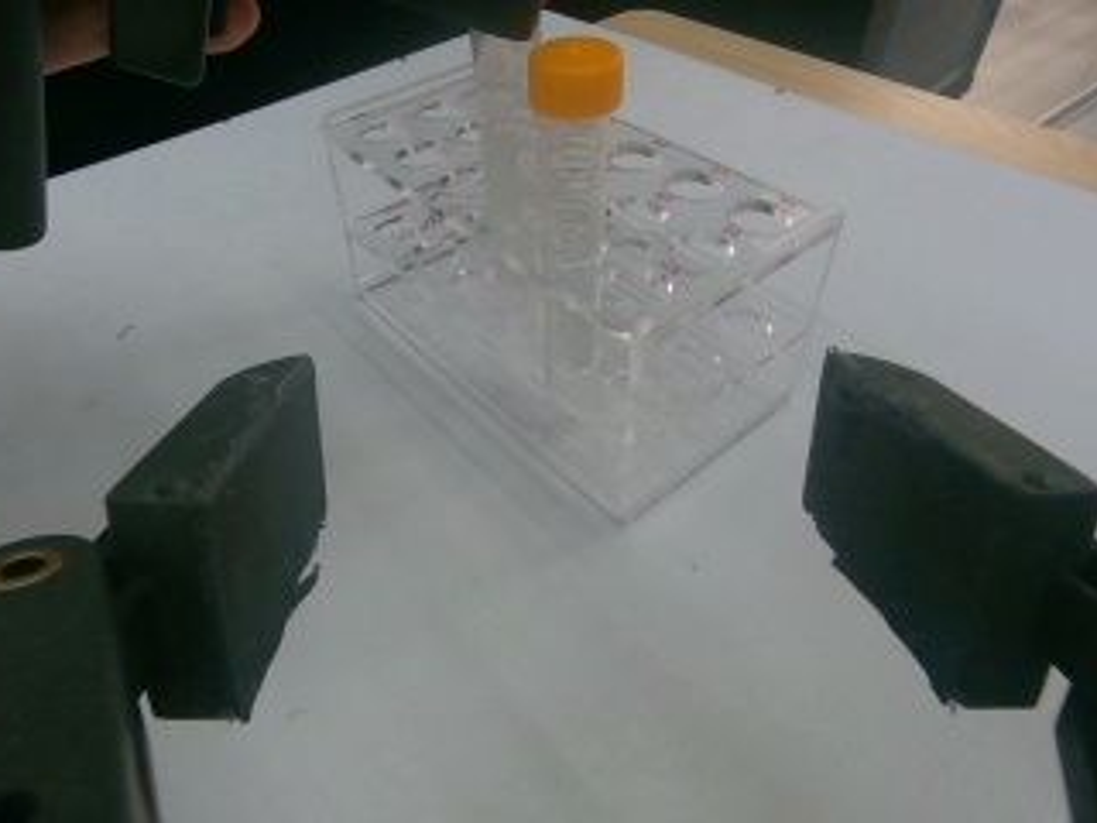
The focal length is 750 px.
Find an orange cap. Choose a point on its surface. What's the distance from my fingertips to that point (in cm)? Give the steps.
Where the fingertips would meet: pixel (572, 455), depth ≈ 11.2 cm
Orange cap: pixel (577, 63), depth ≈ 15.8 cm
Forward = object depth − fingertip depth = 15.8 − 11.2 = 4.6 cm
Right of the fingertips ≈ 0.5 cm
Down from the fingertips ≈ -8.1 cm
Straight-line distance = √(forward² + right² + down²) = √(4.6² + 0.5² + (-8.1)²) = 9.3 cm
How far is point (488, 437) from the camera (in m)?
0.249
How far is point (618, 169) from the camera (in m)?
0.228
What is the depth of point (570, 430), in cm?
24.8
